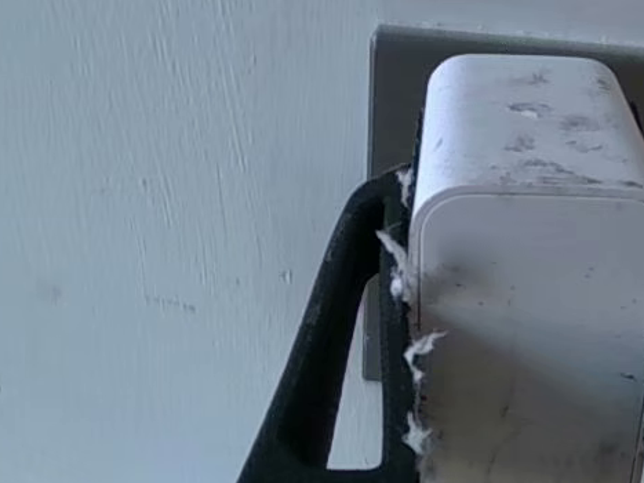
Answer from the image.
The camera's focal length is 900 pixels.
Prompt: Work out how far point (601,3) is from the camera's viewpoint. Roughly is fine.
Response: 169 mm

Prompt: Please determine whether point (68,330) is closer to the camera than point (115,37).
Response: No

Prompt: Estimate the distance between the camera and point (128,253). Roughly is fine.
Response: 224 mm

